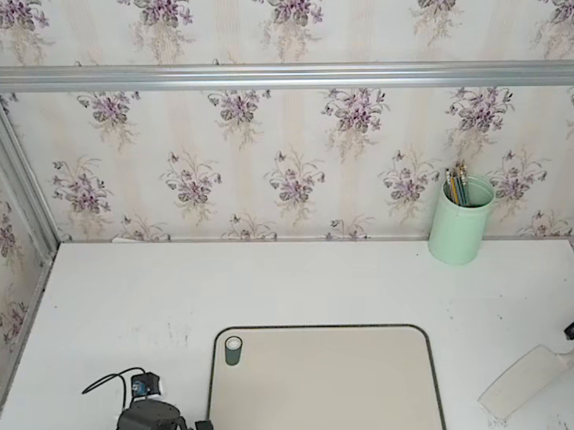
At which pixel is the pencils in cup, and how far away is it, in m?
(455, 186), 1.110 m
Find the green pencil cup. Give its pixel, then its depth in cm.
(456, 234), 114.4 cm
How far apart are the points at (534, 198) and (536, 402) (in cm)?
45.2
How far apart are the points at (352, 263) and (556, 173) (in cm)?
45.2
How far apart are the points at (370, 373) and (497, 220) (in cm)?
48.7
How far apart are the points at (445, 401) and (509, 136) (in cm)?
52.2
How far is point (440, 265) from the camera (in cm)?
120.4
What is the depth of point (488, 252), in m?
1.227
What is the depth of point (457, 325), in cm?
109.3
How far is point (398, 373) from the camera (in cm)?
101.0
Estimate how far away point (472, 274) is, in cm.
120.6
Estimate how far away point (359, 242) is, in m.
1.257
